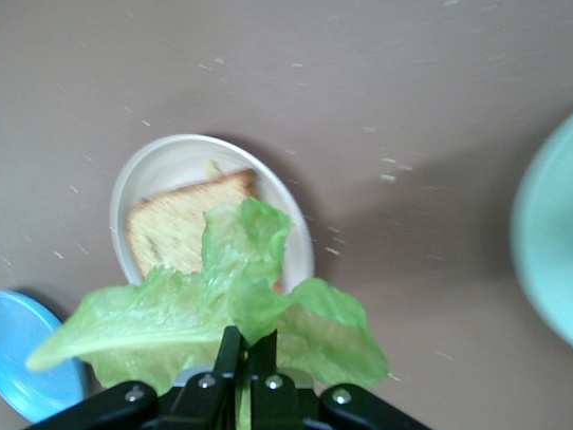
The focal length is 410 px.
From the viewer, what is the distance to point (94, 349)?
0.568 ft

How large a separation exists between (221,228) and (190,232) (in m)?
0.202

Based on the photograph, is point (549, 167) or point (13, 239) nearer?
point (549, 167)

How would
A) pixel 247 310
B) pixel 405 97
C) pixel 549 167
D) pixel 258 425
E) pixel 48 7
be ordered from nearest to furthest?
pixel 258 425 < pixel 247 310 < pixel 549 167 < pixel 405 97 < pixel 48 7

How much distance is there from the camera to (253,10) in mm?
302

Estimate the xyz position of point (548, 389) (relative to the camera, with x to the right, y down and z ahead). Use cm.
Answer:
(19.1, 12.7, 30.2)

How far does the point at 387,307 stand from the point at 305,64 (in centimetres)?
20.1

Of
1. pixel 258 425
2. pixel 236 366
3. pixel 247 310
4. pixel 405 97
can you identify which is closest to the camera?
pixel 258 425

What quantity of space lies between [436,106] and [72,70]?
333 mm

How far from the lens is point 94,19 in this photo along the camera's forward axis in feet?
1.174

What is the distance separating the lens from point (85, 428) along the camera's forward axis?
96 mm

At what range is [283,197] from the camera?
1.024 ft

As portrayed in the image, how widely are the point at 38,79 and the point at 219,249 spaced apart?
36.0cm

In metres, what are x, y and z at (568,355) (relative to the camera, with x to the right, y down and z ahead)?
(0.197, 0.098, 0.290)

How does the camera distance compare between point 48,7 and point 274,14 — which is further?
point 48,7

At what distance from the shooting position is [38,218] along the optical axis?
46.6cm

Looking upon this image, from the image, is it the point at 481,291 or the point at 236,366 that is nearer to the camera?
the point at 236,366

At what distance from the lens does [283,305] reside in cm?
15.5

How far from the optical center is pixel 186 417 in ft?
0.320

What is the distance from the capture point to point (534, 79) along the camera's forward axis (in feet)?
0.816

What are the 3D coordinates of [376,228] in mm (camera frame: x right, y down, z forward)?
(69, 10, 317)

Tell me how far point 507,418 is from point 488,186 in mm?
187

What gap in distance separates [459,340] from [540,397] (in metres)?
0.068
